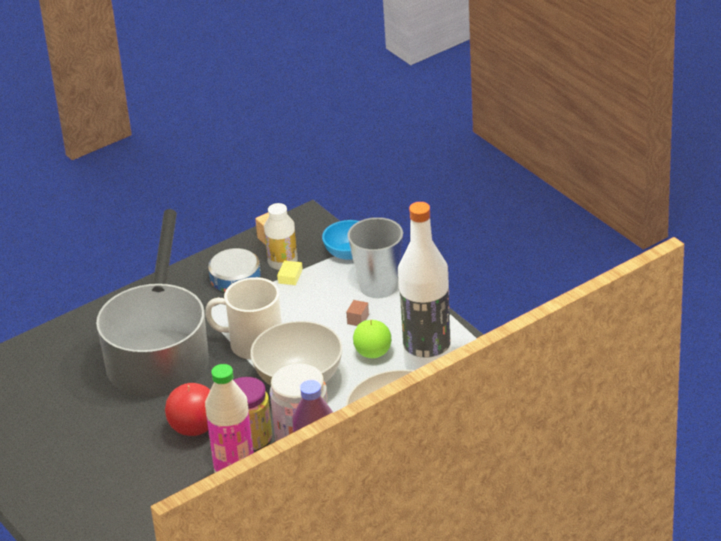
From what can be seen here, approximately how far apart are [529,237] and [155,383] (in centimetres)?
189.4

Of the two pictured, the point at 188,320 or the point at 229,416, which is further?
the point at 188,320

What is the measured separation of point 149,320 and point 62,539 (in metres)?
0.481

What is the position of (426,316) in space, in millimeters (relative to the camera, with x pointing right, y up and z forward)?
(102, -71, 3303)

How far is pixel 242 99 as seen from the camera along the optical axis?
564.8cm

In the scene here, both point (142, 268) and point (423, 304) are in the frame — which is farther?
point (142, 268)

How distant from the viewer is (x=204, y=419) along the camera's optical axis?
326.2cm

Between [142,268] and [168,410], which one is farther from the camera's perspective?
[142,268]

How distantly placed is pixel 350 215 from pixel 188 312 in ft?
5.831

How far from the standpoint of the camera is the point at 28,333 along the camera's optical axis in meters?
3.526

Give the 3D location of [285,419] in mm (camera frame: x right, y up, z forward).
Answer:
(-111, -222, 3195)

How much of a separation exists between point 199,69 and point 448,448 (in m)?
3.115

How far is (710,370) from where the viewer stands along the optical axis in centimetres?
467.5

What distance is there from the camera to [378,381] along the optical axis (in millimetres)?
3325

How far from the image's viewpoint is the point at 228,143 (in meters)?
5.489

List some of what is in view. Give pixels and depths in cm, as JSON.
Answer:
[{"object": "bottle", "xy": [423, 294], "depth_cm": 327.7}]

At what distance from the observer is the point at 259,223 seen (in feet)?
12.025

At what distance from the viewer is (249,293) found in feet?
11.352
